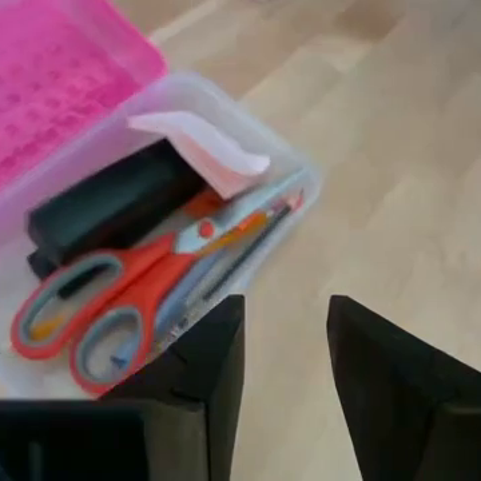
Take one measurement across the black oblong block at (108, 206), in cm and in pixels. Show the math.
True size ~ 4.4 cm
Edges: (92, 176), (130, 245)
Apparent size = sqrt((130 - 92)**2 + (245 - 176)**2) = 79 px
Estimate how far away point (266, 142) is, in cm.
28.9
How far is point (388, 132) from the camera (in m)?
0.374
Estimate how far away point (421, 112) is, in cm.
39.8
